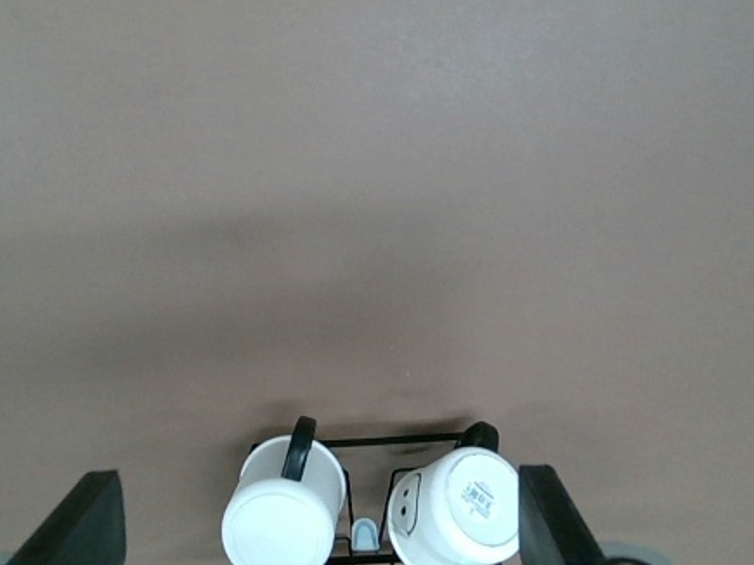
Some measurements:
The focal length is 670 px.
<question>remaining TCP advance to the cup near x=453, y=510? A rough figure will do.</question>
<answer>13 in</answer>
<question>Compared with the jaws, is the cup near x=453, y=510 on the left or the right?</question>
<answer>right</answer>
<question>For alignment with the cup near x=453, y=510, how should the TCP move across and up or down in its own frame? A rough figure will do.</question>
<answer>right: 3 in; down: 7 in</answer>
